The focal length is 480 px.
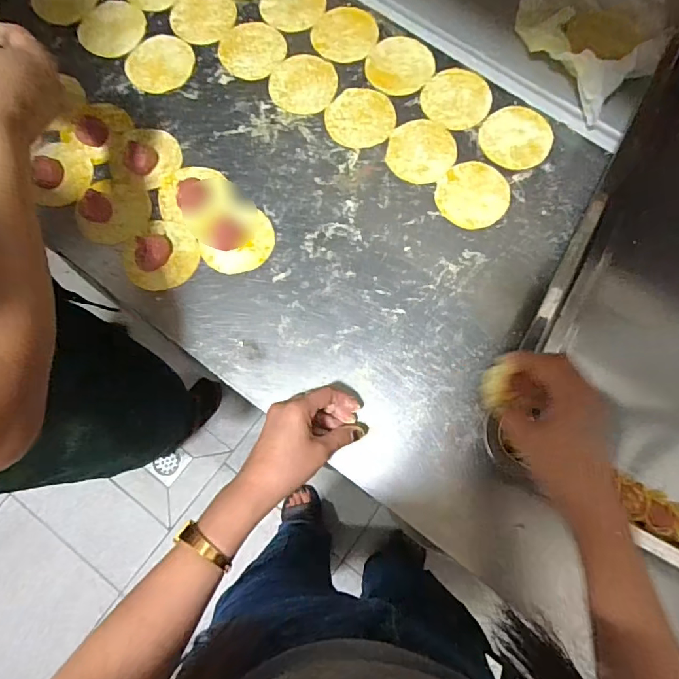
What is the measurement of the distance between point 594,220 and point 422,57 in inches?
11.63

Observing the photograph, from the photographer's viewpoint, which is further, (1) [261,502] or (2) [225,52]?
(2) [225,52]

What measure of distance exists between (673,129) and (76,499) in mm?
1463

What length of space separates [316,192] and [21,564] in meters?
1.29

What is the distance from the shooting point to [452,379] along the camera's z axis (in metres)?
0.50

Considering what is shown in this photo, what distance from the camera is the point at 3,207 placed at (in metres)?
0.34

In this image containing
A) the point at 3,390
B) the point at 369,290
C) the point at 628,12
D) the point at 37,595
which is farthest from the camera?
the point at 37,595

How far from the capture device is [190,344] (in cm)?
51.8

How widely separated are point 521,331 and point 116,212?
1.548ft

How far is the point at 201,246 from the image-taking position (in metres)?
0.54

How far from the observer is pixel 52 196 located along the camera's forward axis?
54.4 centimetres

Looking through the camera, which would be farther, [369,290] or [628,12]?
[628,12]

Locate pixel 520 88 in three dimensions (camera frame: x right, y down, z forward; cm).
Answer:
(22.2, -30.8, 59.0)

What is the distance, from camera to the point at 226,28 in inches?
23.87

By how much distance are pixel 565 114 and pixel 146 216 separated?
510mm

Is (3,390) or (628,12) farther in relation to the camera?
(628,12)

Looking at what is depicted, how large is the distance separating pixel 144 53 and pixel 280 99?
18.1 cm

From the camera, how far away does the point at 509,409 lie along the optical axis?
39.5 centimetres

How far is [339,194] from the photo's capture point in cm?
55.6

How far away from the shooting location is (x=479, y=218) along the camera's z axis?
1.791 ft

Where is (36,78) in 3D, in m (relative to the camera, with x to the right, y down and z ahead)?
(-0.245, -0.211, 0.389)

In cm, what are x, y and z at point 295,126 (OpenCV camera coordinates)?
(-5.2, -25.5, 57.6)

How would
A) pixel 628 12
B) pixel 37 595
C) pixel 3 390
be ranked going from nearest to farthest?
pixel 3 390
pixel 628 12
pixel 37 595
